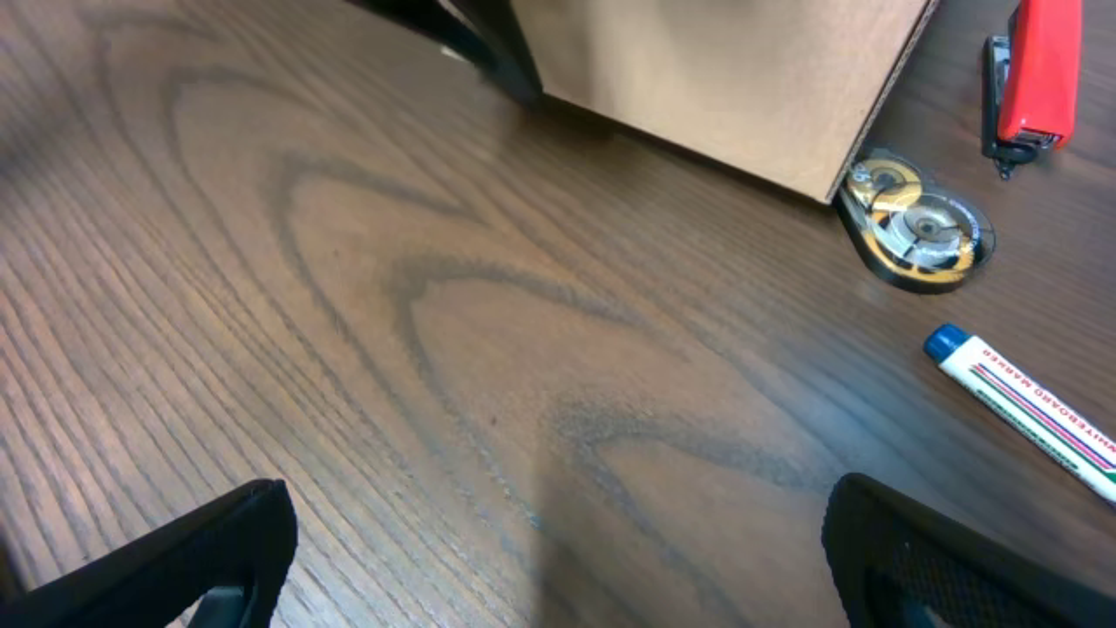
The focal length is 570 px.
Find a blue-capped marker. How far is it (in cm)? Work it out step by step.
Location: (1048, 421)
Edge pixels: (1017, 427), (1046, 390)
Size in pixels = √((1046 - 1017)² + (427 - 390)²) = 47 px
Physical size ≈ 1.5 cm
Depth = focal length × physical size / size in pixels = 570 × 1.5 / 47 = 18.2 cm
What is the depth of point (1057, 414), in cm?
17.9
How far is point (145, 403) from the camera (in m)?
0.211
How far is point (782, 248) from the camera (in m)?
0.235
